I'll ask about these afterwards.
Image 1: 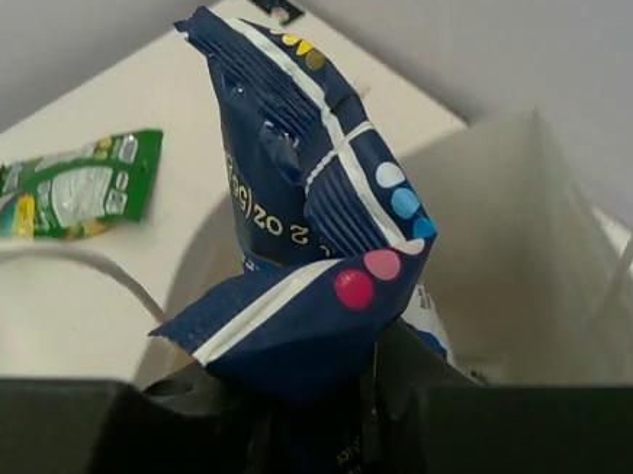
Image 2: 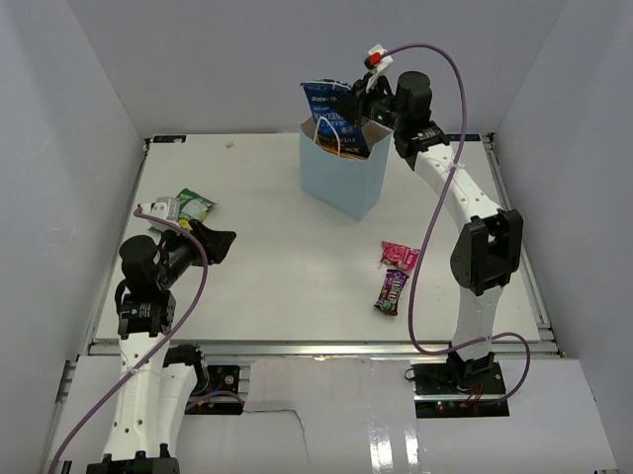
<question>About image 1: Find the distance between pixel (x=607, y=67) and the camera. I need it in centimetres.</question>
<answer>Roughly 37.6 cm from the viewpoint.</answer>
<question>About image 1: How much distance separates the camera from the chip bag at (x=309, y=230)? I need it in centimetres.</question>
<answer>Maybe 11.9 cm.</answer>
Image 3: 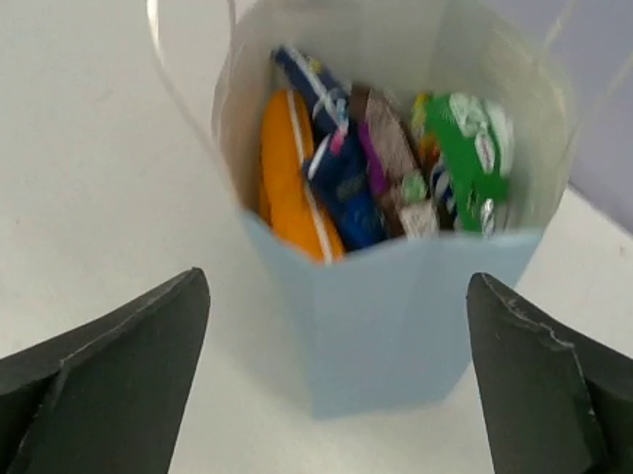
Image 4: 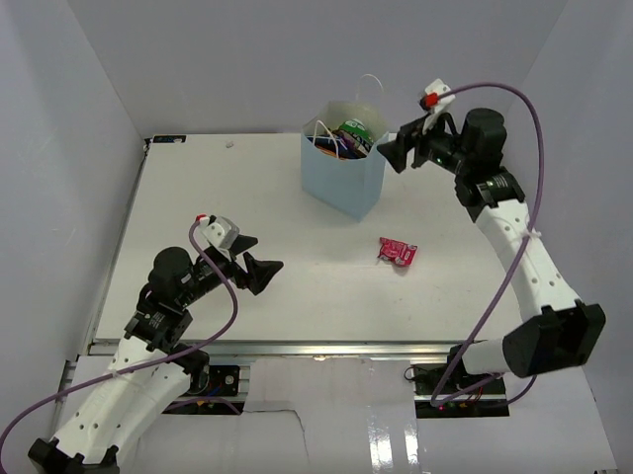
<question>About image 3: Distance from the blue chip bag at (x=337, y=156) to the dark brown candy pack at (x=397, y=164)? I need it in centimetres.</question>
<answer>Straight line: 3.4 cm.</answer>
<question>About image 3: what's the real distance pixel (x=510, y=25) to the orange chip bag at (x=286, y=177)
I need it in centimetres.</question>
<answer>approx 16.7 cm</answer>
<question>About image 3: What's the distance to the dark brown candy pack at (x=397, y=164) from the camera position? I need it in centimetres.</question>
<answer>The camera is 32.2 cm from the dark brown candy pack at (x=397, y=164).</answer>
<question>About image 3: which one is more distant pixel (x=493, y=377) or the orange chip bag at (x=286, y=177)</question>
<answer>It would be the orange chip bag at (x=286, y=177).</answer>
